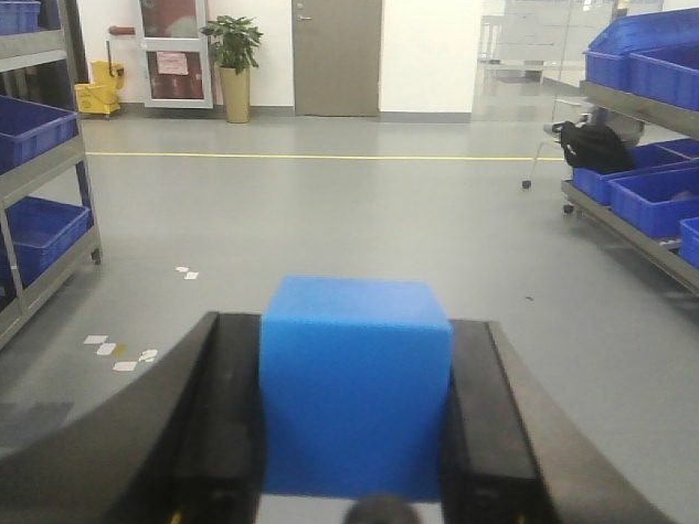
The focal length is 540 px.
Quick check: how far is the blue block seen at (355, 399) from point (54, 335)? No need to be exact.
approx. 2095 mm
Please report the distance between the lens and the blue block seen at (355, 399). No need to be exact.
approx. 97 mm
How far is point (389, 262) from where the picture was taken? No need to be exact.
approx. 2432 mm
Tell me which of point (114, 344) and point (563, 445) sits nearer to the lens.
point (563, 445)
